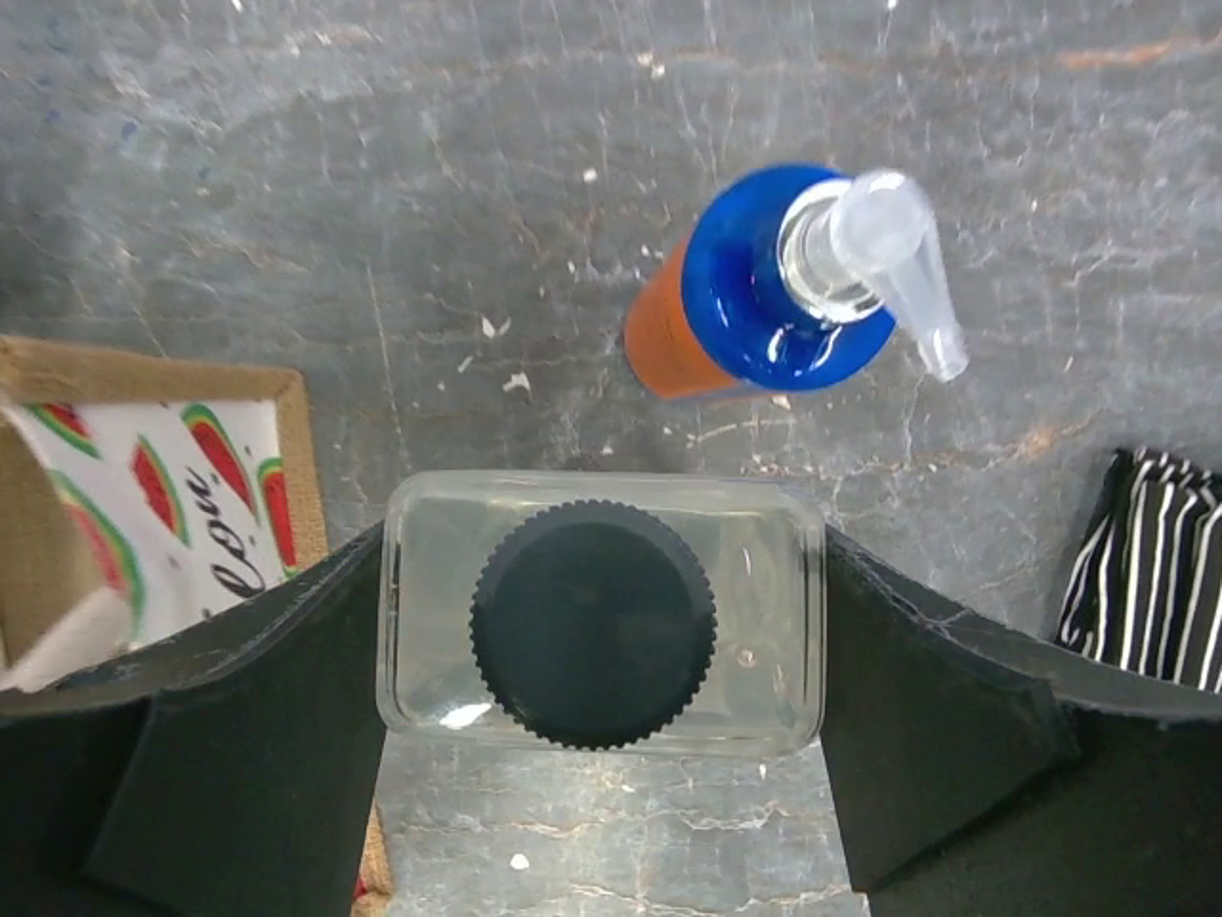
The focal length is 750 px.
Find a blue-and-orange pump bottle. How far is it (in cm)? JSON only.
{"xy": [804, 266], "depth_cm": 15.1}
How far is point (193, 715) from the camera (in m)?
0.069
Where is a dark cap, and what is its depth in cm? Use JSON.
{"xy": [592, 610], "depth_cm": 10.6}
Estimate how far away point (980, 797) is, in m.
0.075
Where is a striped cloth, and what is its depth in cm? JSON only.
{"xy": [1142, 597], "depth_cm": 30.3}
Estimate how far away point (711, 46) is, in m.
0.309
